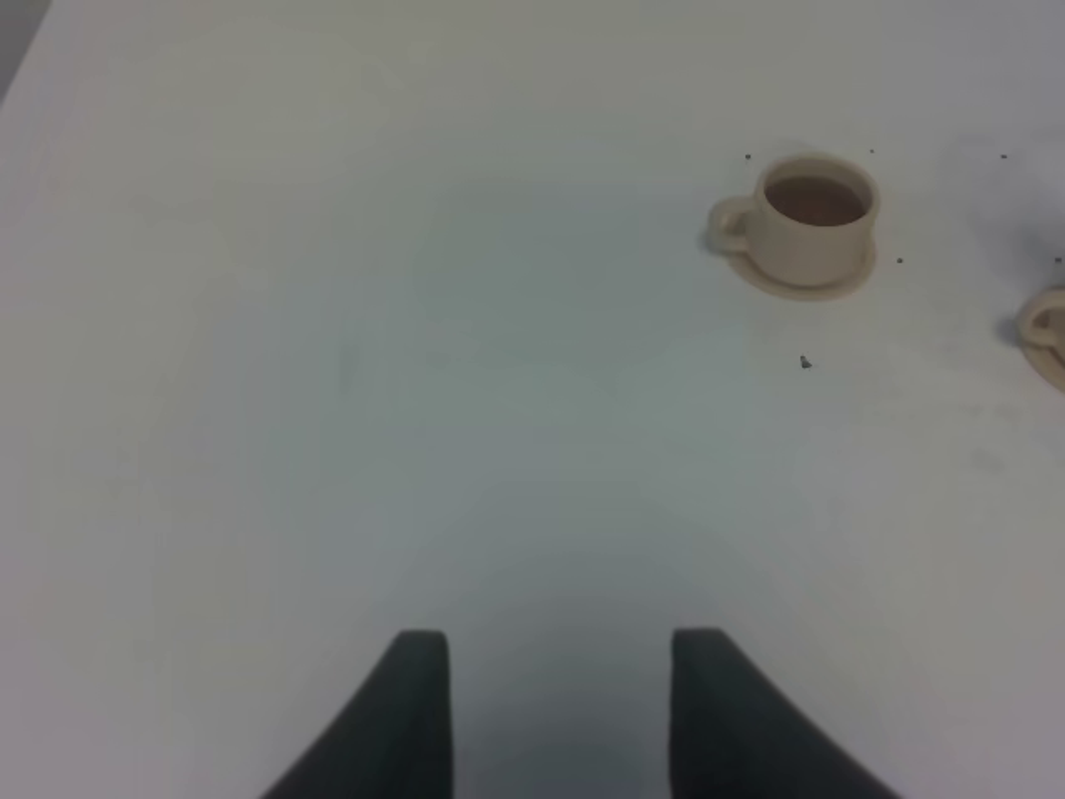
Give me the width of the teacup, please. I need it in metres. 0.073
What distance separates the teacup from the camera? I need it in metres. 0.491
